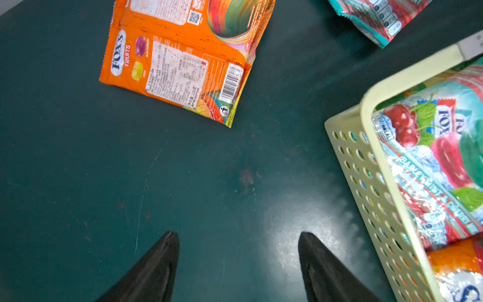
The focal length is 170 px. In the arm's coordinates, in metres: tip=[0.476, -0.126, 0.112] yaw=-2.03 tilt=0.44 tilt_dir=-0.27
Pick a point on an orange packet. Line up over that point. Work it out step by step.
Orange packet: at (180, 54)
Where the gripper would land: (246, 189)
Offset right in the picture: about -0.067 m
Offset up in the picture: about 0.134 m
Picture right, in the arm's axes = (cos(yaw), sin(yaw)) = (cos(-2.03), sin(-2.03)) = (-0.443, -0.896)
Picture up, in the arm's axes = (-sin(yaw), cos(yaw)) = (0.896, -0.443)
Move = offset right * picture right + offset up * picture up = -0.067 * (-0.443, -0.896) + 0.134 * (0.896, -0.443) = (0.150, 0.001) m
Target = tip + move = (0.476, -0.126) + (0.150, 0.001) = (0.626, -0.125) m
Distance to move = sqrt(0.150^2 + 0.001^2) = 0.150 m
Lined up already (within 0.02 m)? 0.150 >= 0.02, so no
